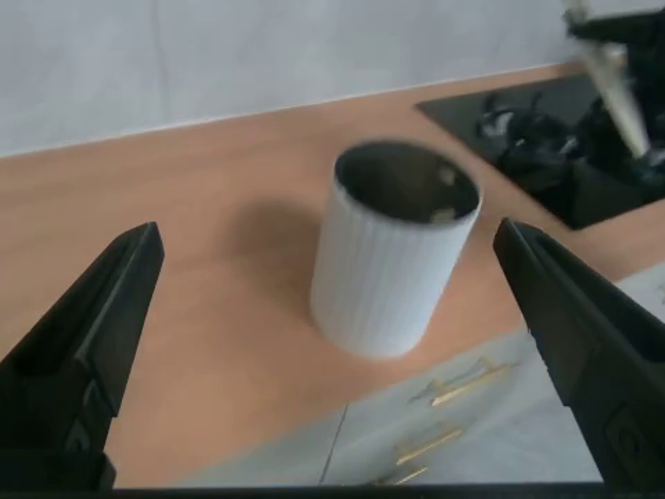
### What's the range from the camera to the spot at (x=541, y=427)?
approx. 134.1cm

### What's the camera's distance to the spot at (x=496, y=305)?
approx. 60.0cm

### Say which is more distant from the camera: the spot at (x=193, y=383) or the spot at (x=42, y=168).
the spot at (x=42, y=168)

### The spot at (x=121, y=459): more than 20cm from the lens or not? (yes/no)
yes

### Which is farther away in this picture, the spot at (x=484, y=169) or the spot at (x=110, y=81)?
the spot at (x=484, y=169)

